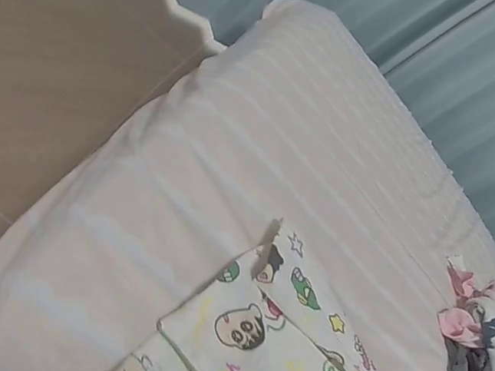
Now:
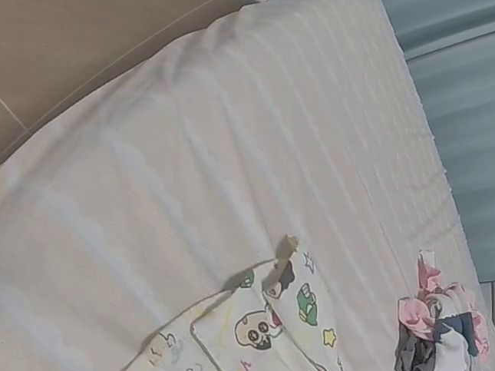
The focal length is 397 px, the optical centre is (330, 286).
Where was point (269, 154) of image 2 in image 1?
[260, 193]
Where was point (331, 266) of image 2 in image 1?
[353, 291]
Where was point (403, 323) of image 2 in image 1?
[447, 337]
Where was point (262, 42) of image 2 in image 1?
[228, 86]
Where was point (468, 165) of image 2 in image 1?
[475, 162]
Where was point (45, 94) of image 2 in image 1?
[34, 192]
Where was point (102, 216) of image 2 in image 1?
[84, 296]
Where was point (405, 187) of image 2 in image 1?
[415, 197]
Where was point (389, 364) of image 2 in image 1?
out of view
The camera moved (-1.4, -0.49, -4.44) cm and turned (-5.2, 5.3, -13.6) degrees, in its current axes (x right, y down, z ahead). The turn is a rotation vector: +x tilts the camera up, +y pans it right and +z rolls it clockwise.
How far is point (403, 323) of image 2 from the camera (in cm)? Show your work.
Match in image 1: (447, 337)
Lens distortion: small
With the camera's turn undone = (447, 337) rotated by (5.2, -5.3, 13.6) degrees = (397, 321)
Shift in x = 397 − 403 = -6 px, too small to triangulate
Estimated depth ≈ 76.4 cm
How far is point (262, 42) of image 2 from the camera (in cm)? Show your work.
Match in image 1: (228, 86)
Lens distortion: too large to triangulate
Estimated depth ≈ 50.0 cm
